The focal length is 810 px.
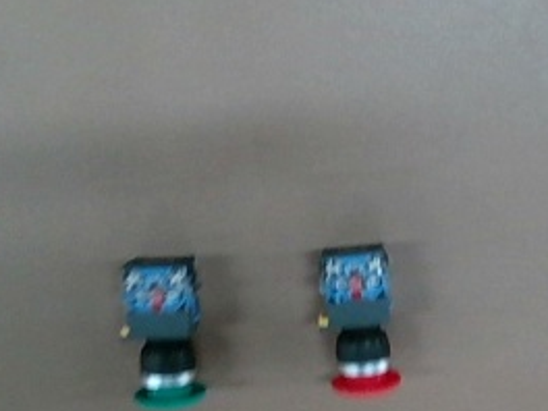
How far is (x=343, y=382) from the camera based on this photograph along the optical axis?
420mm

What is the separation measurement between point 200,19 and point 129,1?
35 millimetres

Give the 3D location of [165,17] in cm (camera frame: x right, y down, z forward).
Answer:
(-5.2, -9.2, 42.4)

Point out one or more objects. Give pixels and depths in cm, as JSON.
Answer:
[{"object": "red button", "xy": [358, 335], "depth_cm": 41.4}]

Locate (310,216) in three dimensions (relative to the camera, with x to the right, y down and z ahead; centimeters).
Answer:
(2.0, 0.7, 43.2)

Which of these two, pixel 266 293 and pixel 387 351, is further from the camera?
pixel 266 293

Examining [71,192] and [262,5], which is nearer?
[262,5]

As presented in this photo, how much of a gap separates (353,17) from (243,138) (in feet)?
0.271

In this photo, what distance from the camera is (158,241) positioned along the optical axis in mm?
446

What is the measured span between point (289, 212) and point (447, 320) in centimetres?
10.4

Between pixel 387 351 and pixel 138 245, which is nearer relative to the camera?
pixel 387 351

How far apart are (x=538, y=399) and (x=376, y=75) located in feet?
0.657

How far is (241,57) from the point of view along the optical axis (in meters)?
0.422

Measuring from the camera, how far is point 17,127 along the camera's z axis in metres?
0.444

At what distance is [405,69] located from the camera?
1.349ft

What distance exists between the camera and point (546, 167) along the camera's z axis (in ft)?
1.342

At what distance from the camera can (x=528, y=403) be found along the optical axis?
17.03 inches

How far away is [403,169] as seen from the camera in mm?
420
